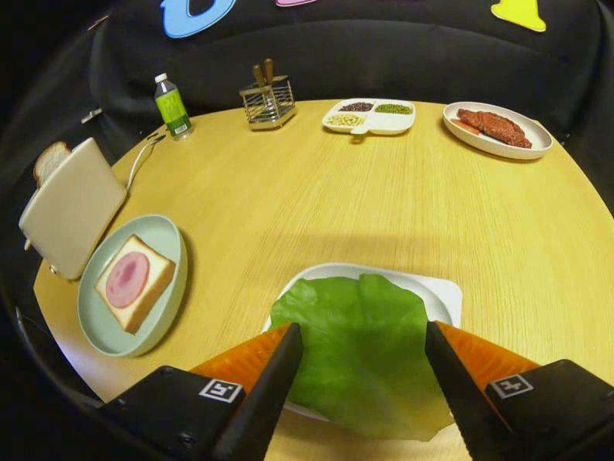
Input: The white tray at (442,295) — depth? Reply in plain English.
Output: Depth: 173 mm.
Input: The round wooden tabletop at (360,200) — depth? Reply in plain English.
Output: Depth: 279 mm.
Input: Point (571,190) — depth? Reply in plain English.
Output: Depth: 203 mm.
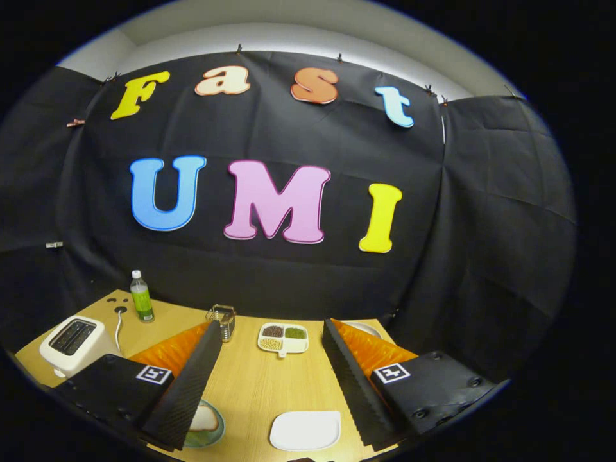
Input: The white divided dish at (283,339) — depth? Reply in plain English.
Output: Depth: 562 mm.
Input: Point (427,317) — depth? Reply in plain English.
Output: Depth: 812 mm.
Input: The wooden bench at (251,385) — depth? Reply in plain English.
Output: Depth: 361 mm.
